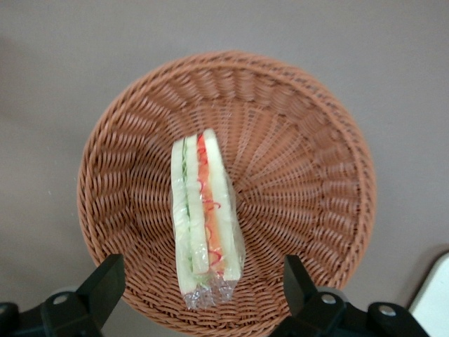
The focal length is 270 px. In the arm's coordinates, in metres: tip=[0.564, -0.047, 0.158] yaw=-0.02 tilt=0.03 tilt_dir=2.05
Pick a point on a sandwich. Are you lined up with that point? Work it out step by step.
Sandwich: pixel (204, 210)
Spot straight below the gripper: (211, 228)
Gap right in the picture ≈ -0.006 m
Gap up in the picture ≈ 0.013 m
Picture right, in the arm's axes = (cos(yaw), sin(yaw)) = (cos(-0.02), sin(-0.02)) = (1.000, -0.020)
Picture up, in the arm's axes = (-sin(yaw), cos(yaw)) = (0.020, 1.000)
Move = gap right * picture right + gap up * picture up = -0.006 * (1.000, -0.020) + 0.013 * (0.020, 1.000) = (-0.006, 0.013) m
Target = tip + move = (0.564, -0.047) + (-0.006, 0.013) = (0.558, -0.034) m
Distance to move = sqrt((-0.006)^2 + 0.013^2) = 0.014 m
Lined up (within 0.02 m)? 0.014 < 0.02, so yes
